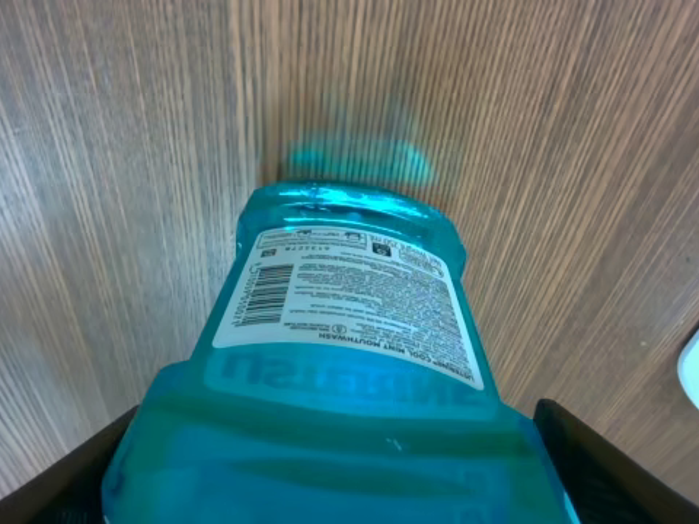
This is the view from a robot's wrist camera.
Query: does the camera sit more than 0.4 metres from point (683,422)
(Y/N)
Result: N.
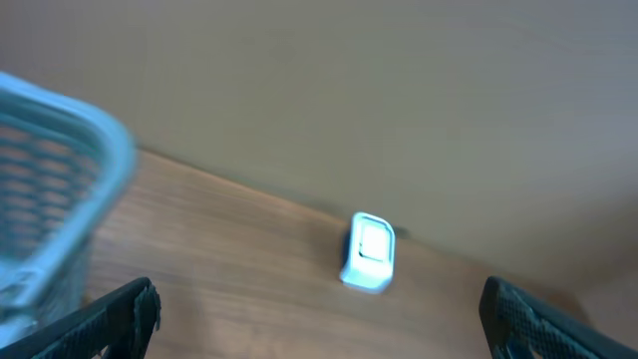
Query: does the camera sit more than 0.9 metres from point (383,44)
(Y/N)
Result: N.
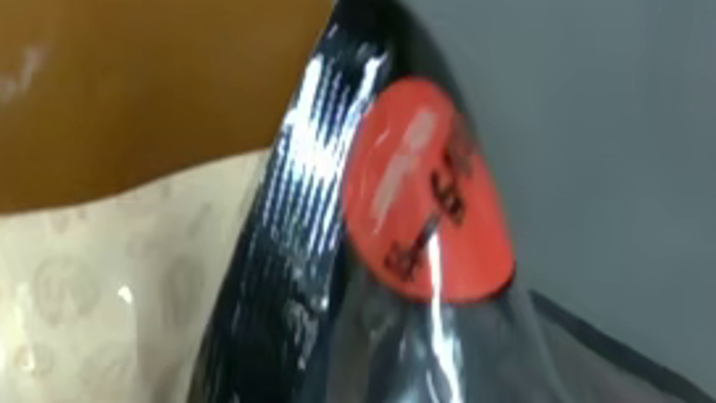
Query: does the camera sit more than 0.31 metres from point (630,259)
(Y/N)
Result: N.
